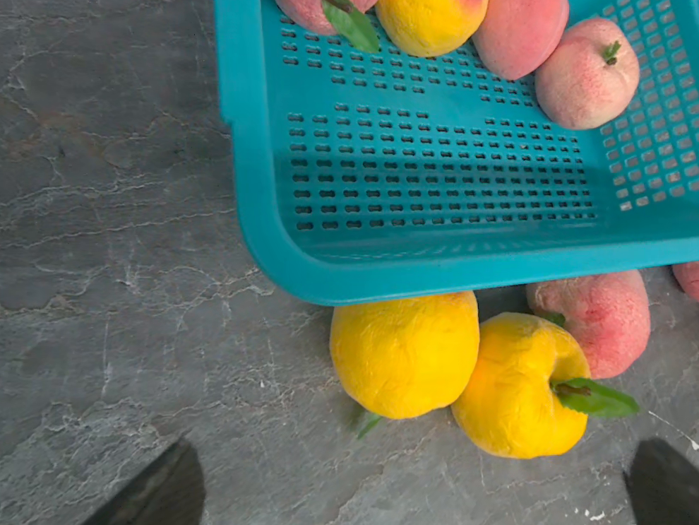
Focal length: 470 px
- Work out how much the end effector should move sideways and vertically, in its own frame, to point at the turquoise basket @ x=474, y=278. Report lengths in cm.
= right by 2.4; down by 2.8
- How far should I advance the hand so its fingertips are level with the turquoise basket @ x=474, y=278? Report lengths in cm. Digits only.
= 9.5
